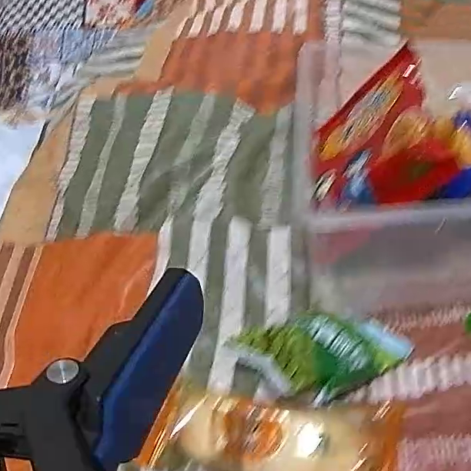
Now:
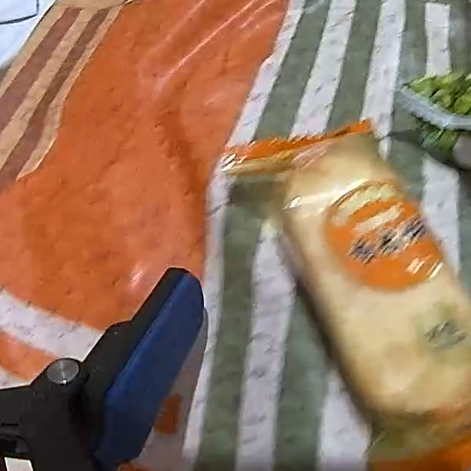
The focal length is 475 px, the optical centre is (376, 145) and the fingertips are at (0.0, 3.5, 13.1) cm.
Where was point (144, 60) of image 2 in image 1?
[63, 305]
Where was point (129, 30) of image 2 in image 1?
[49, 275]
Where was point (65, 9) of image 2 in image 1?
[2, 244]
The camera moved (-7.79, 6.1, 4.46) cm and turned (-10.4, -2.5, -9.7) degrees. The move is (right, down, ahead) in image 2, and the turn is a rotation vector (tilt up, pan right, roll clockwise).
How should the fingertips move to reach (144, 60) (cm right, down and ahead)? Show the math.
In image 1: (63, 305)
Lens distortion: too large to triangulate
Estimated depth ≈ 20.4 cm
Right of the camera ≈ -11.0 cm
Down from the camera ≈ -4.0 cm
Offset = (right, down, depth) - fingertips = (-11.0, -4.0, 20.4) - (0.0, 3.5, 13.1) = (-11.0, -7.5, 7.3) cm
Would the fingertips close on that exact spot? no
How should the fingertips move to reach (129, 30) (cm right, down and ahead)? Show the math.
In image 1: (49, 275)
Lens distortion: too large to triangulate
Estimated depth ≈ 21.7 cm
Right of the camera ≈ -12.8 cm
Down from the camera ≈ -6.0 cm
Offset = (right, down, depth) - fingertips = (-12.8, -6.0, 21.7) - (0.0, 3.5, 13.1) = (-12.8, -9.5, 8.6) cm
Would the fingertips close on that exact spot? no
